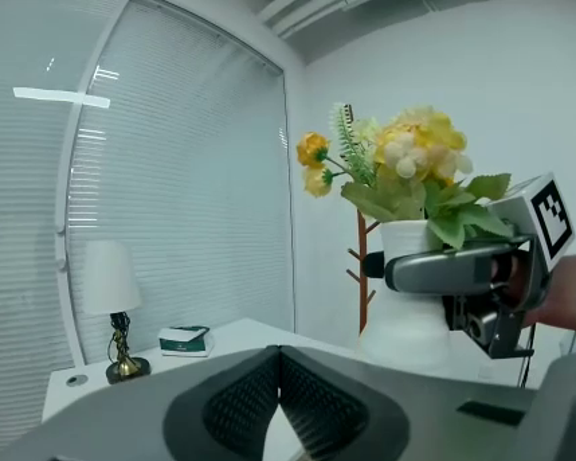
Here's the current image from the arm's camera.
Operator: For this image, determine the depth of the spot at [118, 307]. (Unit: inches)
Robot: About 13.9 in.
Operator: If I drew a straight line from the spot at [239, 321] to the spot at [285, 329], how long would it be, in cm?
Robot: The distance is about 36.4 cm.
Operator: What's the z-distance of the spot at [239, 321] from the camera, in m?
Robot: It's roughly 0.836 m from the lens.
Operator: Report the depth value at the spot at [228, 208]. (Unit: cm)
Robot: The camera is 88.3 cm from the spot at [228, 208].
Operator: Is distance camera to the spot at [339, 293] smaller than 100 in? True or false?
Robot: true
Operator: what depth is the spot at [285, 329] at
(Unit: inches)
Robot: That's 42.9 in.
